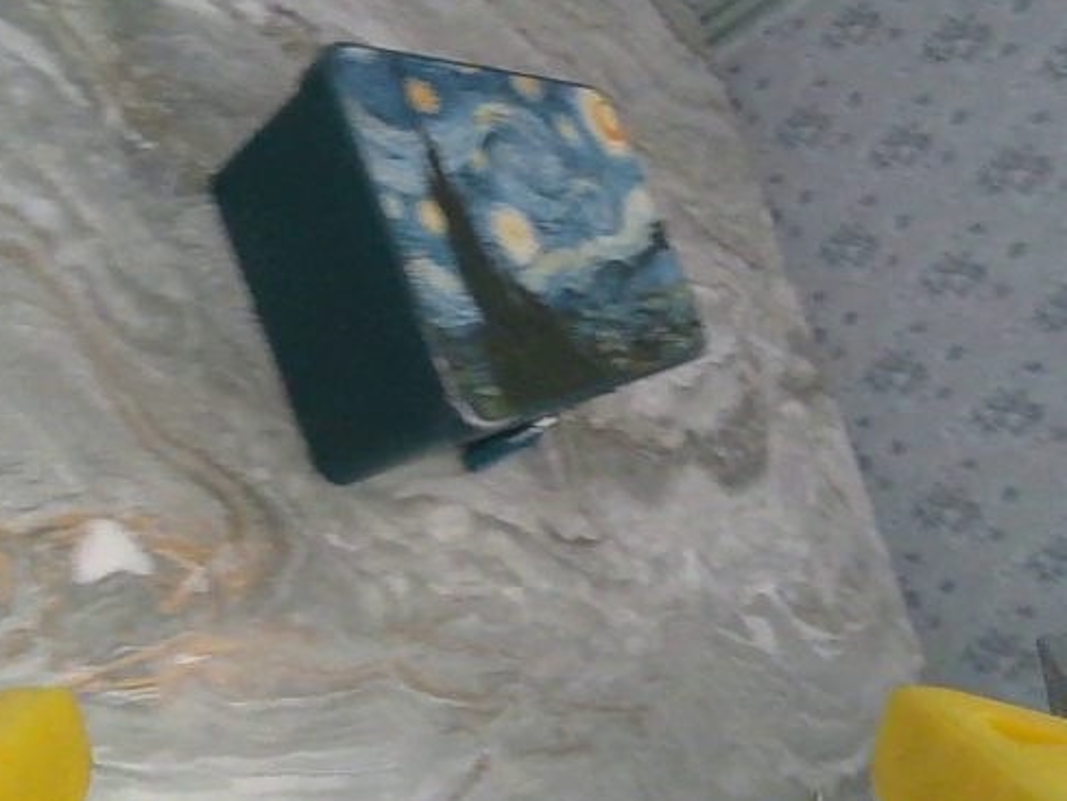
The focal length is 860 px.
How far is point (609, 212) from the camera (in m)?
0.35
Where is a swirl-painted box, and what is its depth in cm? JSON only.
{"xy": [478, 260], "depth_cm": 27.5}
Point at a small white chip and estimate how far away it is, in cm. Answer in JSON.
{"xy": [103, 551], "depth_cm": 23.7}
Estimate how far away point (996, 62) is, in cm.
64.9
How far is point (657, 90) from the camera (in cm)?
62.4
